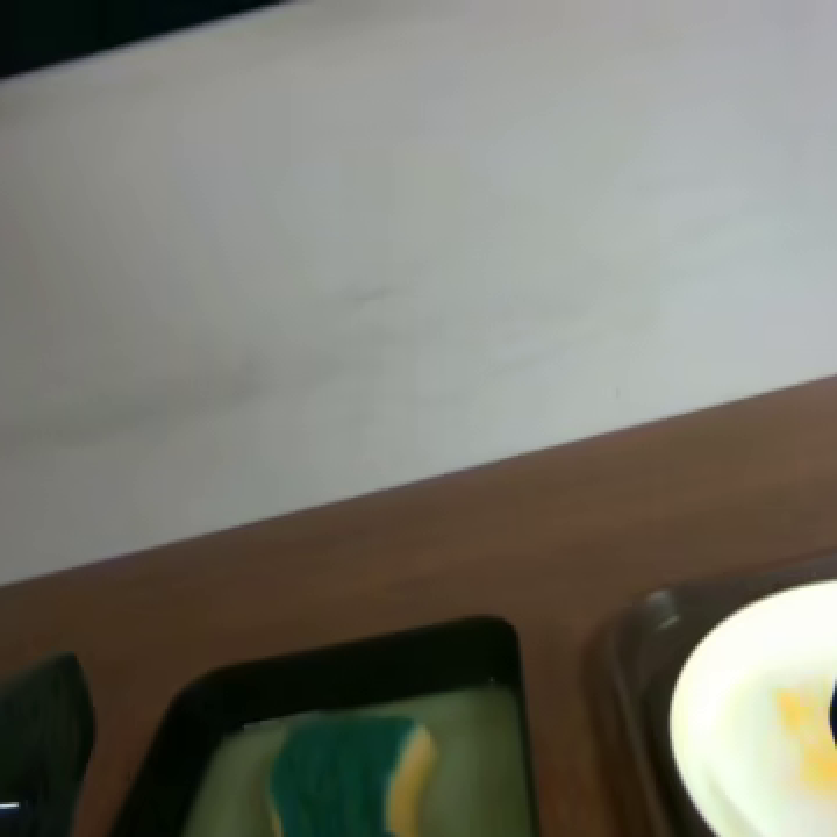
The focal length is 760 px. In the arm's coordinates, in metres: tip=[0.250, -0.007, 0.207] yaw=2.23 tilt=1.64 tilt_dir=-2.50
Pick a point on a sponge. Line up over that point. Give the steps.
Sponge: pixel (354, 766)
Spot straight below the gripper: below the image
Gap right in the image: about -0.096 m
Gap up in the image: about 0.177 m
Image right, in the arm's axes = (cos(yaw), sin(yaw)) = (cos(2.23), sin(2.23)) = (-0.612, 0.790)
Image up, in the arm's axes = (-sin(yaw), cos(yaw)) = (-0.790, -0.612)
Move = gap right * image right + gap up * image up = -0.096 * (-0.612, 0.790) + 0.177 * (-0.790, -0.612) = (-0.081, -0.184) m
Target = tip + move = (0.250, -0.007) + (-0.081, -0.184) = (0.169, -0.191) m
Distance to move = sqrt((-0.081)^2 + (-0.184)^2) = 0.201 m
Lined up already (within 0.02 m)? 0.201 >= 0.02, so no
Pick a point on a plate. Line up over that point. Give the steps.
Plate: pixel (756, 759)
Spot straight below the gripper: below the image
Gap right in the image: about 0.078 m
Gap up in the image: about 0.171 m
Image right, in the arm's axes = (cos(yaw), sin(yaw)) = (cos(2.23), sin(2.23)) = (-0.612, 0.790)
Image up, in the arm's axes = (-sin(yaw), cos(yaw)) = (-0.790, -0.612)
Move = gap right * image right + gap up * image up = 0.078 * (-0.612, 0.790) + 0.171 * (-0.790, -0.612) = (-0.183, -0.043) m
Target = tip + move = (0.250, -0.007) + (-0.183, -0.043) = (0.067, -0.050) m
Distance to move = sqrt((-0.183)^2 + (-0.043)^2) = 0.188 m
Lined up already (within 0.02 m)? 0.188 >= 0.02, so no
